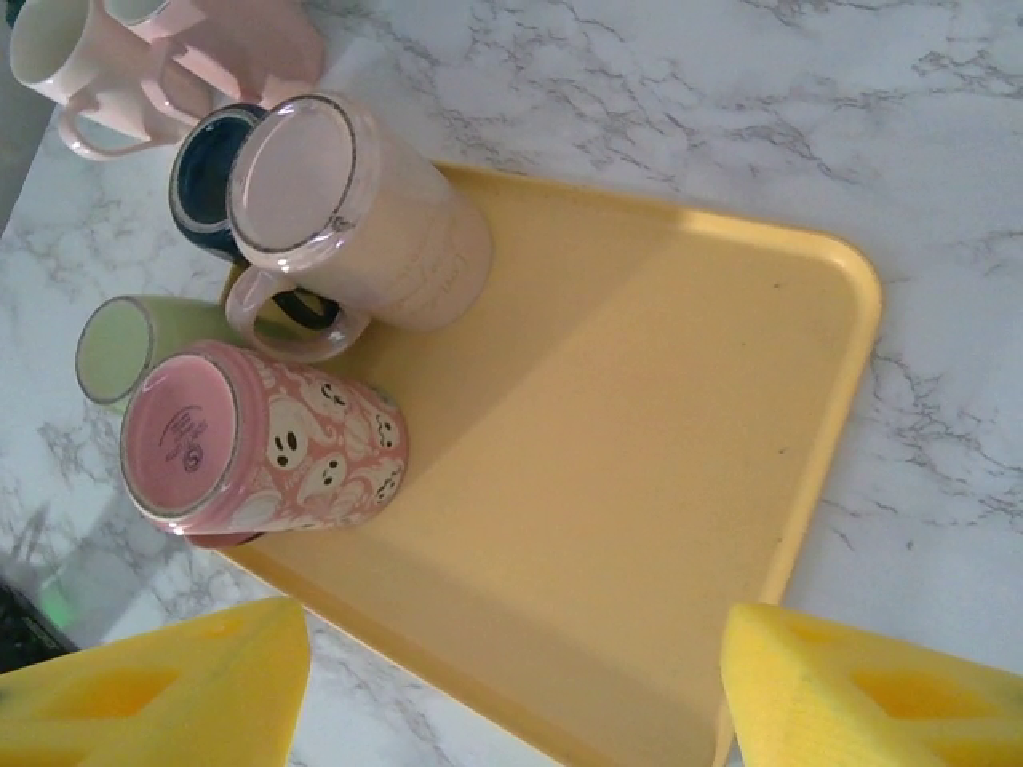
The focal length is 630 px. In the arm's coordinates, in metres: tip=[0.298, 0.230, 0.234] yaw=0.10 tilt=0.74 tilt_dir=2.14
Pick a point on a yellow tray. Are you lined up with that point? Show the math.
Yellow tray: at (640, 448)
Where the gripper would land if lowered straight down: (695, 561)
Error right in the picture ≈ -0.024 m
Error up in the picture ≈ 0.053 m
Picture right, in the arm's axes = (cos(yaw), sin(yaw)) = (cos(0.10), sin(0.10)) = (0.995, 0.100)
Picture up, in the arm's axes = (-sin(yaw), cos(yaw)) = (-0.100, 0.995)
Move = error right · picture right + error up · picture up = -0.024 · (0.995, 0.100) + 0.053 · (-0.100, 0.995) = (-0.029, 0.050) m
Target = tip + move = (0.298, 0.230) + (-0.029, 0.050) = (0.269, 0.280) m
Length of the move = √((-0.029)² + 0.050²) = 0.058 m
Lined up (within 0.02 m)? 0.058 ≥ 0.02, so no
